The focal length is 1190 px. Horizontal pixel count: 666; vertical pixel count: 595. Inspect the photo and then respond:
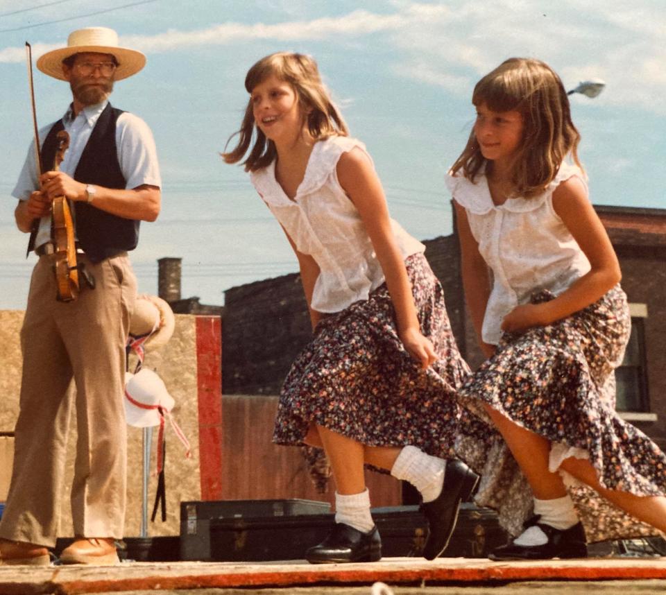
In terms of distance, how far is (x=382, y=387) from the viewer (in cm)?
415

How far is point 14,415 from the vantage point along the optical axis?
1184 cm

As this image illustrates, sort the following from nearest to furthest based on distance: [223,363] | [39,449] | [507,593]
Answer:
[507,593]
[39,449]
[223,363]

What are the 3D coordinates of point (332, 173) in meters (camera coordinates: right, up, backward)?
(0.00, 0.44, -4.20)

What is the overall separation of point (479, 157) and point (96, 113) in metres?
1.69

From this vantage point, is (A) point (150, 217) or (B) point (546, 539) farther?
(A) point (150, 217)

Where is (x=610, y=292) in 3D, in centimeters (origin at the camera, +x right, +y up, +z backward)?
(96, 2, -416)

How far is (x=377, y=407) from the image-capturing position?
13.5ft

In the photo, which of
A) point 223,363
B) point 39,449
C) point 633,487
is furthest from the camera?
point 223,363

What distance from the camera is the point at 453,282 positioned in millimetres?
25094

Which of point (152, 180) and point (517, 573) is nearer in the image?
point (517, 573)

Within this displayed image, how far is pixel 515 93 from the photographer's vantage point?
13.5 ft

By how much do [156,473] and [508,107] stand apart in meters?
9.65

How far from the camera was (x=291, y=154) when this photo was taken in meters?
4.36

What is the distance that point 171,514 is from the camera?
1268 cm

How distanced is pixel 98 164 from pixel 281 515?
12.2ft

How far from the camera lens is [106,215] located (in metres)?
4.89

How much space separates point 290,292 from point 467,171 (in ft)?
92.8

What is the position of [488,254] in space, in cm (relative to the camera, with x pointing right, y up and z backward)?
(55, 16, -427)

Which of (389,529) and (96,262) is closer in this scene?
(96,262)

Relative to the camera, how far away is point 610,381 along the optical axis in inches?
165

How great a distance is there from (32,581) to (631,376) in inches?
800

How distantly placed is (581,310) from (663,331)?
1919 centimetres
